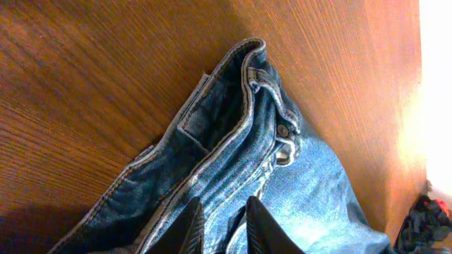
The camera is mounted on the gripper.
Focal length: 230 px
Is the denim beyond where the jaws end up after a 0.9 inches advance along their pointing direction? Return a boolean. True
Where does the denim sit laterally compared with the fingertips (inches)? Something like 0.4 inches to the right.
